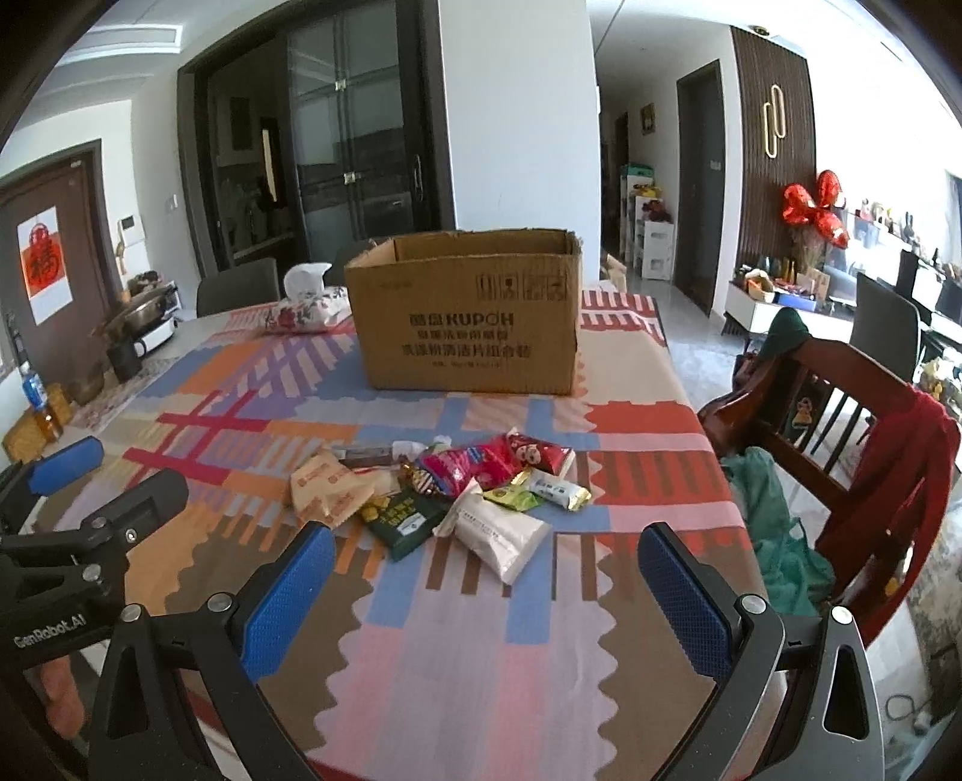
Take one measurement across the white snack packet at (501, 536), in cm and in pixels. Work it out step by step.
Actual size ≈ 6.3 cm
Edge pixels: (453, 503), (531, 557)
Size in pixels = sqrt((531 - 453)^2 + (557 - 503)^2) = 95 px
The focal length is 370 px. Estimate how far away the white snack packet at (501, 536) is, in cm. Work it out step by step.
Distance from the camera = focal length * actual size / size in pixels = 370 * 6.3 / 95 = 24.5 cm
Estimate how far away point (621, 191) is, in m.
3.489
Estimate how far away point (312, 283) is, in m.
0.603
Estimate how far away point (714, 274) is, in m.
2.332
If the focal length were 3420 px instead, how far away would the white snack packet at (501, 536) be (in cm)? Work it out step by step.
Distance from the camera = focal length * actual size / size in pixels = 3420 * 6.3 / 95 = 226.8 cm
